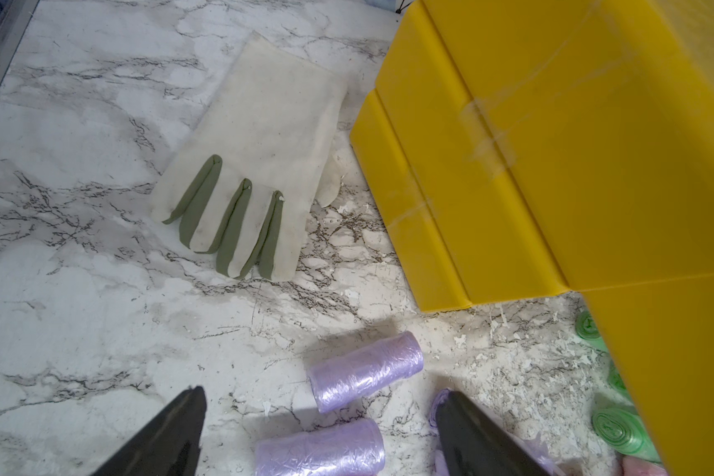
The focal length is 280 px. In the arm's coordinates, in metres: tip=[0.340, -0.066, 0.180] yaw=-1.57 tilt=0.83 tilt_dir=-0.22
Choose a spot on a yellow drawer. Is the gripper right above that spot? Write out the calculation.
Yellow drawer: at (424, 258)
Where the gripper would land: (276, 367)
Error right in the image ~ 0.123 m
Error up in the image ~ 0.087 m
Image right, in the arm's axes = (cos(yaw), sin(yaw)) = (cos(-1.57), sin(-1.57)) = (0.001, -1.000)
Image up, in the arm's axes = (-sin(yaw), cos(yaw)) = (1.000, 0.001)
Move = error right * image right + error up * image up = 0.123 * (0.001, -1.000) + 0.087 * (1.000, 0.001) = (0.087, -0.123) m
New position = tip + move = (0.340, -0.066) + (0.087, -0.123) = (0.427, -0.189) m
Distance to move = sqrt(0.087**2 + (-0.123)**2) = 0.151 m
Lined up (within 0.02 m)? 0.151 >= 0.02, so no
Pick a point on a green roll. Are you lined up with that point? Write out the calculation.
Green roll: at (618, 426)
Where the gripper would land: (276, 367)
Error right in the image ~ 0.334 m
Error up in the image ~ -0.055 m
Image right, in the arm's axes = (cos(yaw), sin(yaw)) = (cos(-1.57), sin(-1.57)) = (0.001, -1.000)
Image up, in the arm's axes = (-sin(yaw), cos(yaw)) = (1.000, 0.001)
Move = error right * image right + error up * image up = 0.334 * (0.001, -1.000) + (-0.055) * (1.000, 0.001) = (-0.055, -0.334) m
New position = tip + move = (0.340, -0.066) + (-0.055, -0.334) = (0.285, -0.400) m
Distance to move = sqrt((-0.055)**2 + (-0.334)**2) = 0.338 m
Lined up (within 0.02 m)? 0.338 >= 0.02, so no
